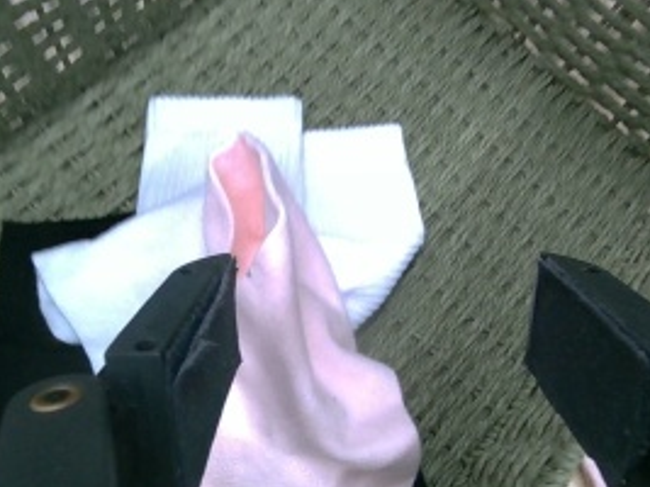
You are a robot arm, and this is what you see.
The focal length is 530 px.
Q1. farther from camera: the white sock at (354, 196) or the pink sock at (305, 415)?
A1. white sock

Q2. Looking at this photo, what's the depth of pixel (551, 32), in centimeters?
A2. 27.0

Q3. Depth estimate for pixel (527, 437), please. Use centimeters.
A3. 19.6

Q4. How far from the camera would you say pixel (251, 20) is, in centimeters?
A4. 27.2

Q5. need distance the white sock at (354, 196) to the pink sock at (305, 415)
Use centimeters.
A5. 11.2

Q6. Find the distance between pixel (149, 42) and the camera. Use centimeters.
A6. 26.0

